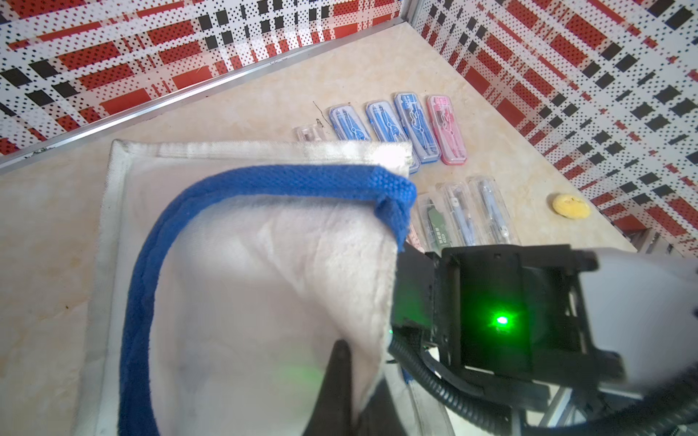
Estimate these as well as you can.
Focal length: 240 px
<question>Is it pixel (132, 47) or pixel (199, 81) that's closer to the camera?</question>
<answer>Pixel (132, 47).</answer>
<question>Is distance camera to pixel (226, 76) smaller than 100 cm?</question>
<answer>Yes.</answer>
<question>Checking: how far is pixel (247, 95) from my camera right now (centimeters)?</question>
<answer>46.8 cm.</answer>
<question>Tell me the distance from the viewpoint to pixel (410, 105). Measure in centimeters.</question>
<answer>50.9 cm.</answer>
